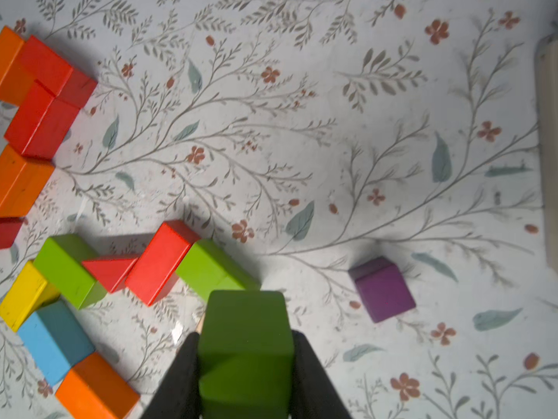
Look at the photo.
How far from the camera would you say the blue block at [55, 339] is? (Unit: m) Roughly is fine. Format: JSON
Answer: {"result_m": 0.23}
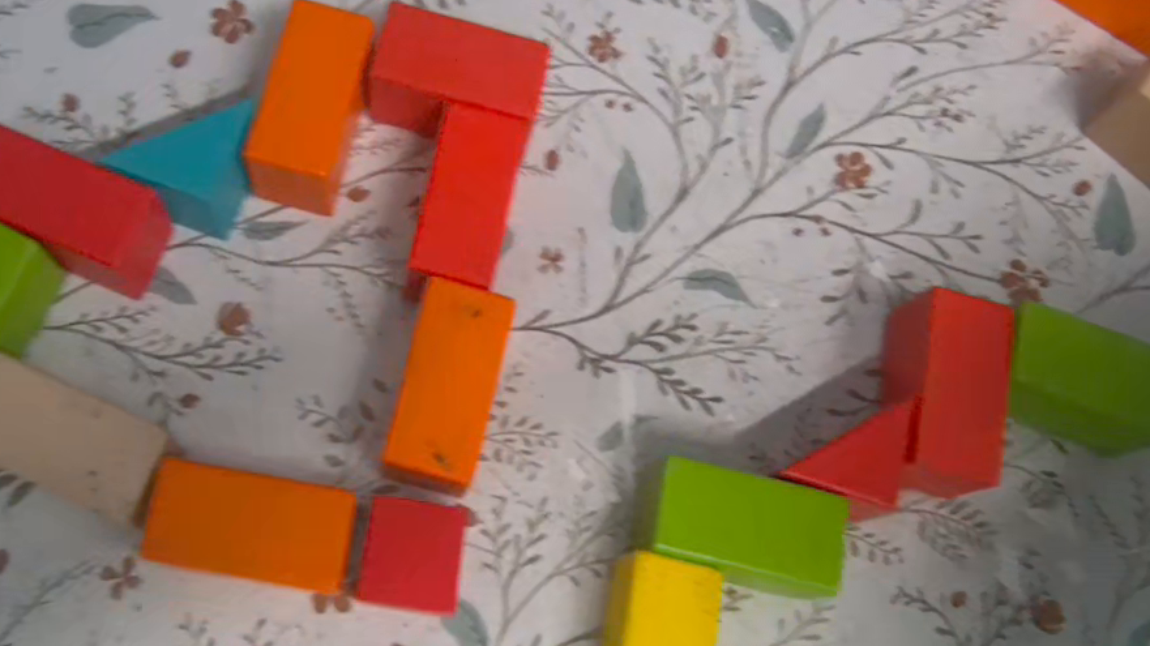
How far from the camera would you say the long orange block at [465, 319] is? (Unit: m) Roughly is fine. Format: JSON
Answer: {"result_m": 0.28}
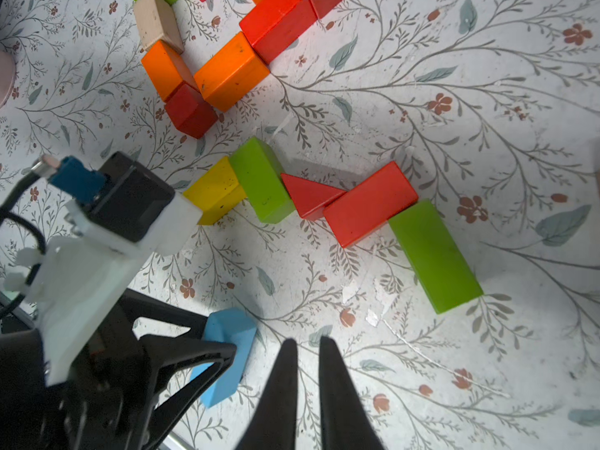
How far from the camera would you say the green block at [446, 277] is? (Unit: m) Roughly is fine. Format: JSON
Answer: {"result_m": 0.17}
